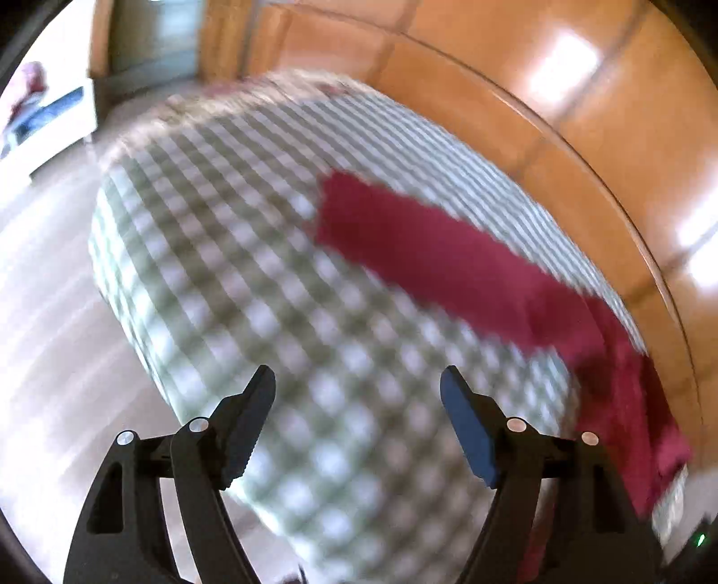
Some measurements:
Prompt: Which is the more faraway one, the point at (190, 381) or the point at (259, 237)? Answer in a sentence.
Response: In terms of distance to the camera, between the point at (190, 381) and the point at (259, 237) the larger belongs to the point at (259, 237).

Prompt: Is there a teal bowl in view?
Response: nope

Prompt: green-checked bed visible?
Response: yep

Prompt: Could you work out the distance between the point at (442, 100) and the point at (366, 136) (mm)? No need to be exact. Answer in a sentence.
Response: Taking depth into account, the point at (442, 100) and the point at (366, 136) are 271 millimeters apart.

